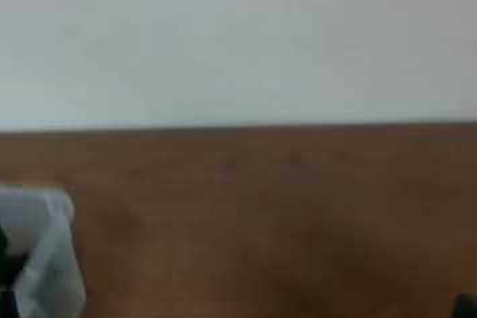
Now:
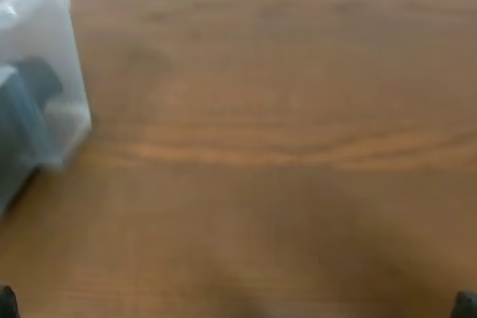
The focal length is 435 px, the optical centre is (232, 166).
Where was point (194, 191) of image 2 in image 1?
out of view
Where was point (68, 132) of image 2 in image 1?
[69, 312]
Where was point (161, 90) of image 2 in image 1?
[141, 258]
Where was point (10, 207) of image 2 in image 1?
out of view
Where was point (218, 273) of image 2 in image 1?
out of view
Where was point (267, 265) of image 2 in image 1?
out of view
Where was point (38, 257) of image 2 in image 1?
out of view
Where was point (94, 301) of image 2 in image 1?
out of view
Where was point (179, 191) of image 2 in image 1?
out of view
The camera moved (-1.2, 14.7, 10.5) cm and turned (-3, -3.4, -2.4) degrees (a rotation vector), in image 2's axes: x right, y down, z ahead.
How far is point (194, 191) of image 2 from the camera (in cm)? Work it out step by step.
In image 1: out of view, so can't triangulate
Estimated depth ≈ 31.0 cm
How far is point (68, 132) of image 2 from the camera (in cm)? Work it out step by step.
In image 1: (69, 312)
Lens distortion: small
With the camera's turn undone = (69, 312) rotated by (3, 3.4, 2.4) degrees = (95, 278)
Shift in y = 278 - 132 = 146 px
Pixels from centre = 278 - 166 = 112 px
Depth = (focal length × move down - pixels from centre × move ahead) / shift = (435 × 14.7 - 112 × 10.5) / 146 = (6394.5 - 1176) / 146 = 5218.5 / 146 = 35.7 cm
